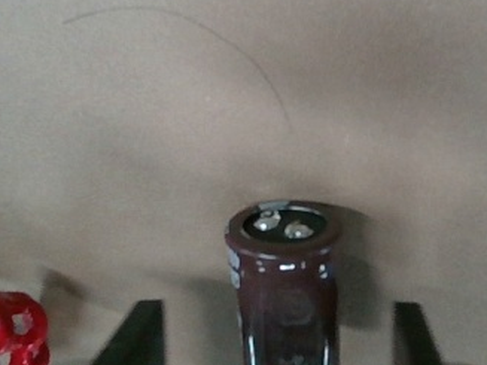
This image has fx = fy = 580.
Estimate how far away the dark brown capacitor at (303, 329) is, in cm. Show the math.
True span ≈ 2.5 cm
Edge pixels: (242, 329), (338, 329)
Apparent span = 338 - 242 = 96 px
Distance from the camera = focal length × true span / apparent span = 580 × 2.5 / 96 = 15.1 cm
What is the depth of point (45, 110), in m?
0.158
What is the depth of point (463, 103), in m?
0.147
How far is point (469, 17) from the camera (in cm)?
14.1
